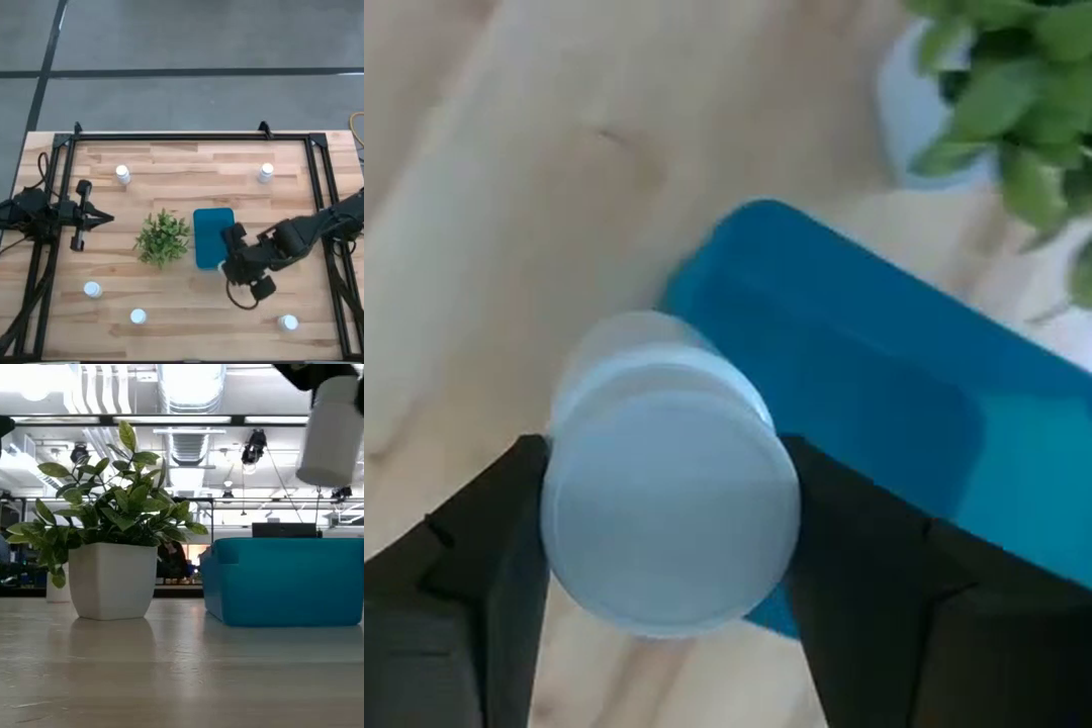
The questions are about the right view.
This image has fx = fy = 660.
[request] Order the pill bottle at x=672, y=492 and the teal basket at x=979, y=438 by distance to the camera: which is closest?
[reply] pill bottle
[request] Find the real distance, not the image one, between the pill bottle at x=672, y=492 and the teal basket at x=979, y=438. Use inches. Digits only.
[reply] 10.6
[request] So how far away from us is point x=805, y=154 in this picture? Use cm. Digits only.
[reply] 28.8
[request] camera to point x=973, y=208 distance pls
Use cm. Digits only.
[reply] 32.0
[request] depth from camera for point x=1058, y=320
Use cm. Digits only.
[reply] 33.9
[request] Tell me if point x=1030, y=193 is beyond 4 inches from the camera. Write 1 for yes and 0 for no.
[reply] 1
